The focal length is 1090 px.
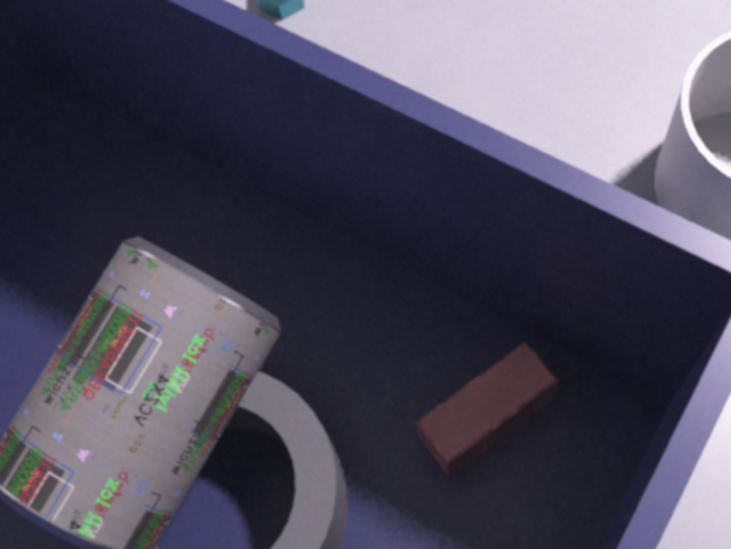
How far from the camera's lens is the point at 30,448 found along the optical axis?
411 mm

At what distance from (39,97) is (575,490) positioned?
1.183 feet

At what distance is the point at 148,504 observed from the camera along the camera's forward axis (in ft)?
1.373

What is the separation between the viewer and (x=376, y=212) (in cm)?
50.8

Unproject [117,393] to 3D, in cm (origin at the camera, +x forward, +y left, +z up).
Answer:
(40.9, 9.2, -4.4)

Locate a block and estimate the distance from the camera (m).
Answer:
[487, 409], 0.489 m

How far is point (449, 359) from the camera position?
536 millimetres

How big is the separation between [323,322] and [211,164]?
109 mm

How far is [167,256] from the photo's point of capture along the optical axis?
1.378 ft

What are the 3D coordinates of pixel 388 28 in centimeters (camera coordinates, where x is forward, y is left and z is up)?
(61.3, -1.3, 13.9)

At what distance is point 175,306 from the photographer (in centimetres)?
41.3

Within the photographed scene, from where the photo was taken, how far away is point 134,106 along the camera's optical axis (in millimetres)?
570

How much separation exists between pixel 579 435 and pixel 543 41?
0.224 metres

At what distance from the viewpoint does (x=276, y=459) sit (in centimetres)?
52.6

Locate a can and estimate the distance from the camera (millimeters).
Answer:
(131, 403), 409 millimeters
